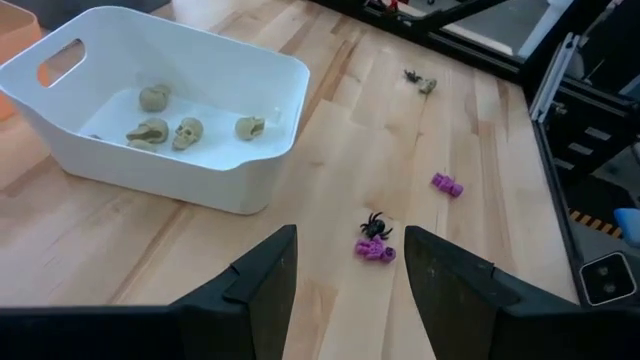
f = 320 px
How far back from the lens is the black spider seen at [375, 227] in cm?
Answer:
29.7
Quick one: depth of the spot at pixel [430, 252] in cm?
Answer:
8.5
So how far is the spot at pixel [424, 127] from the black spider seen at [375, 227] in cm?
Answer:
19.6
